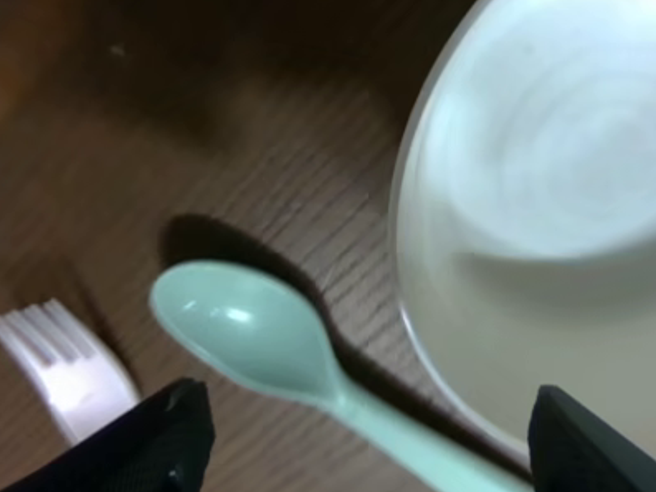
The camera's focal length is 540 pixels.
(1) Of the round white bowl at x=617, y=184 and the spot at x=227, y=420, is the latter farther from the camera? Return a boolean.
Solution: True
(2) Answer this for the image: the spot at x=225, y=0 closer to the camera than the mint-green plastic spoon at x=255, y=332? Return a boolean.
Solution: True
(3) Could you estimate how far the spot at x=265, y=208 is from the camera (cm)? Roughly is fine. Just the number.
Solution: 14
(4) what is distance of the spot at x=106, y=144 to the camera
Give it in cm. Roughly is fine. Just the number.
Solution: 14
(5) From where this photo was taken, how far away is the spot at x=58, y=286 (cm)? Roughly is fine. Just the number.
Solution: 15
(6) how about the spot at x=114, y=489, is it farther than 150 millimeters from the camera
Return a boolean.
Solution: False
